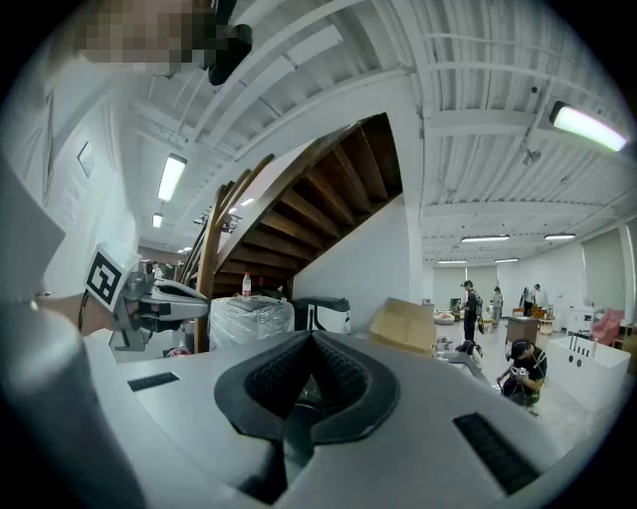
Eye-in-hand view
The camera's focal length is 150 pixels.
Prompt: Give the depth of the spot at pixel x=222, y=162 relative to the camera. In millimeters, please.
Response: Roughly 1496 millimeters from the viewpoint.

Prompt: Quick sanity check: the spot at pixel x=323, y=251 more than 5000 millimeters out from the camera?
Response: No.

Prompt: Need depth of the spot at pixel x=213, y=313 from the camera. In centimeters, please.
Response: It's roughly 105.6 centimeters from the lens.

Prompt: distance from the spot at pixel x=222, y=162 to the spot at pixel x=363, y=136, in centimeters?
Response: Just about 162.5 centimeters.

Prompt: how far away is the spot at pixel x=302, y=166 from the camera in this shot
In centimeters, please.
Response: Looks like 101.0 centimeters.

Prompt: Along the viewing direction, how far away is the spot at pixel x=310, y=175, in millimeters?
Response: Approximately 1123 millimeters.

